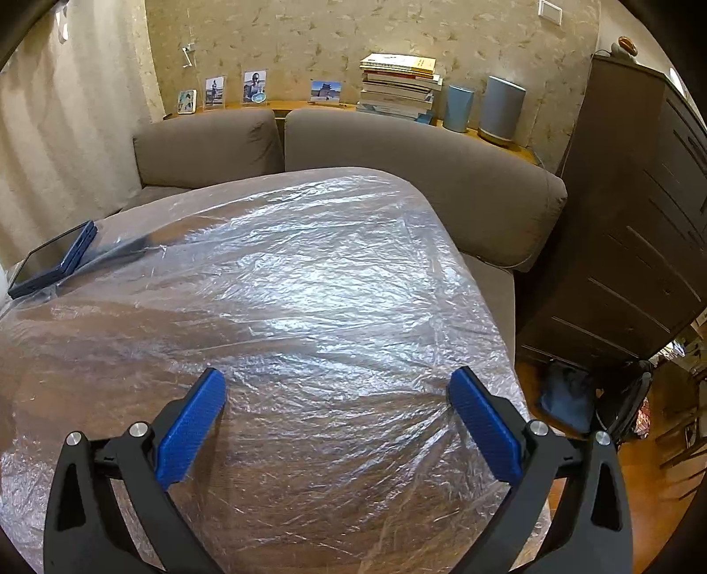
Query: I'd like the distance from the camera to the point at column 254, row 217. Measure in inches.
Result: Approximately 6.7 in.
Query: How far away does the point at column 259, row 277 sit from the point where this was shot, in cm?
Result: 14.0 cm.
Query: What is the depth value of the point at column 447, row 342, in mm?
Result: Approximately 118 mm.
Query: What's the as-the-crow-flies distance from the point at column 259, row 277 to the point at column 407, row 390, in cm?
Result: Best guess: 9.2 cm.
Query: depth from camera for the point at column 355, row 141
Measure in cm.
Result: 72.0 cm from the camera.
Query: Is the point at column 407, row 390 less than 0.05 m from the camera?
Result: No.
